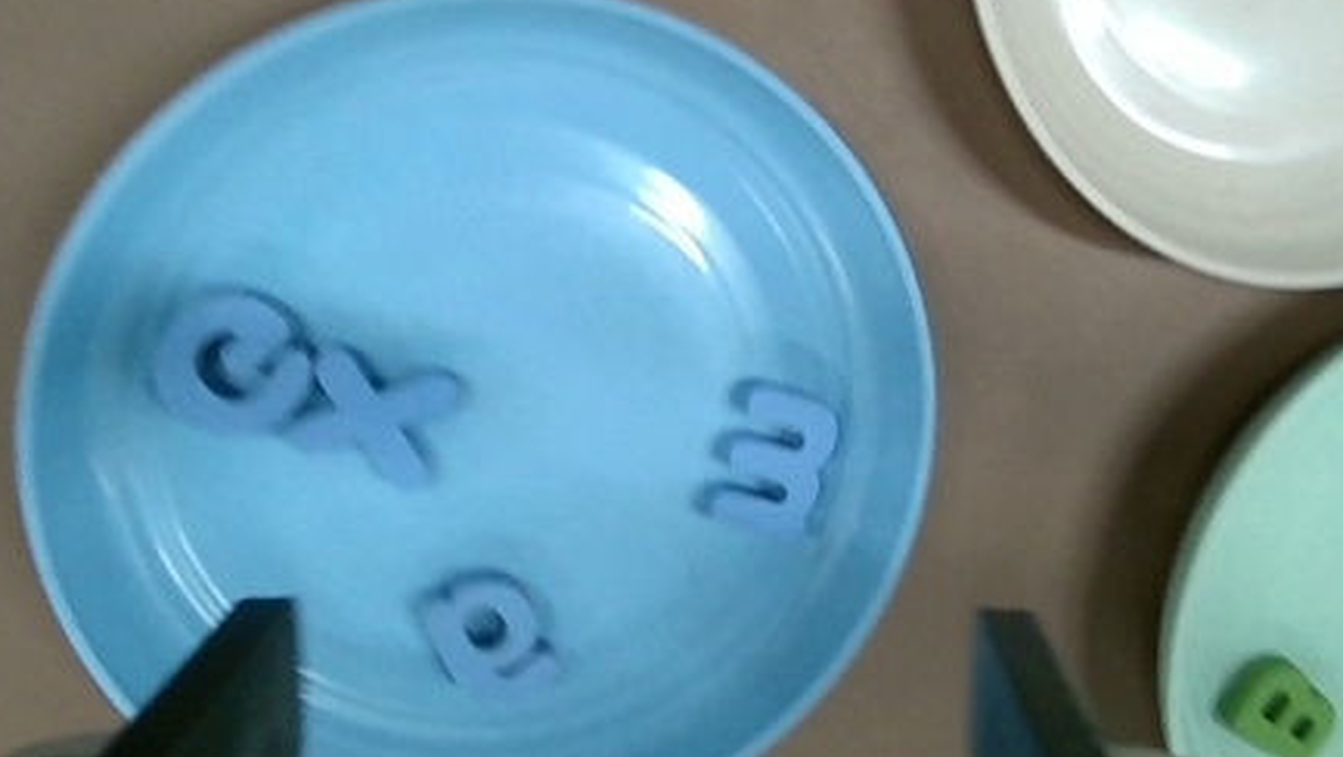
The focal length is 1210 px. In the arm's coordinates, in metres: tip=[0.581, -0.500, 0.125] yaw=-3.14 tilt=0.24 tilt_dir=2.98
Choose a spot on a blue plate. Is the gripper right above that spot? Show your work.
Blue plate: pixel (584, 494)
Spot straight below the gripper: (546, 414)
Gap right in the image ≈ 0.008 m
Gap up in the image ≈ -0.021 m
Image right, in the arm's axes = (cos(yaw), sin(yaw)) = (cos(-3.14), sin(-3.14)) = (-1.000, -0.002)
Image up, in the arm's axes = (-sin(yaw), cos(yaw)) = (0.002, -1.000)
Move = gap right × image right + gap up × image up = 0.008 × (-1.000, -0.002) + (-0.021) × (0.002, -1.000) = (-0.008, 0.021) m
New position = tip + move = (0.581, -0.500) + (-0.008, 0.021) = (0.573, -0.479) m
Length of the move = √((-0.008)² + 0.021²) = 0.022 m
Lined up (within 0.02 m)? 0.022 ≥ 0.02, so no
